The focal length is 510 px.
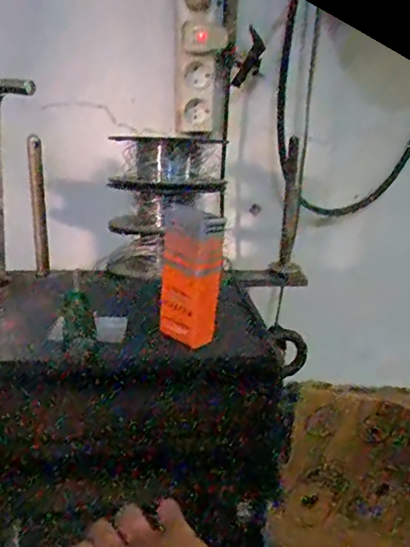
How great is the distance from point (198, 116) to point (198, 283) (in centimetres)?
47.9

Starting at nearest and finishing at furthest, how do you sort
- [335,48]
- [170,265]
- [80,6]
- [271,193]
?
[170,265] < [335,48] < [80,6] < [271,193]

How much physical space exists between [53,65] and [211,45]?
9.75 inches

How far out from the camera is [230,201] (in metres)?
0.91

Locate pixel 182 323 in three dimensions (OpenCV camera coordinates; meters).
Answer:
(-0.017, 0.039, 0.397)

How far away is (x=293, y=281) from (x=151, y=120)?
0.38 metres

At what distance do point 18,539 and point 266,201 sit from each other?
63.5 centimetres

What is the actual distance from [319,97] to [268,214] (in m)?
0.22

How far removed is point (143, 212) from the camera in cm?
55.2

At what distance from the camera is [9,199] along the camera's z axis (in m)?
0.83

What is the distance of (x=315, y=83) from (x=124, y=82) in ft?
0.97

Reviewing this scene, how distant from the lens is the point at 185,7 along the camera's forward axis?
28.79 inches

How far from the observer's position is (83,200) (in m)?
0.85

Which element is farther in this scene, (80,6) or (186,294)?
(80,6)

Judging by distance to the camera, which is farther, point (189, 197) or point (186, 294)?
point (189, 197)

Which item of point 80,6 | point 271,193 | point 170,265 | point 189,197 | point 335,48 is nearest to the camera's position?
point 170,265

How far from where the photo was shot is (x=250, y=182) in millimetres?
866

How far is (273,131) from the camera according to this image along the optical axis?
799 mm

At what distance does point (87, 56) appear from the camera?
77.1 centimetres

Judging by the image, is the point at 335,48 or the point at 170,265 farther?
the point at 335,48

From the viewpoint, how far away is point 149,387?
411 millimetres

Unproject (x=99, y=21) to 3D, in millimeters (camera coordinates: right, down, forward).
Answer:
(-160, -380, 753)

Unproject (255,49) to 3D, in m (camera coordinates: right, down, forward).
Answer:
(0.077, -0.339, 0.762)
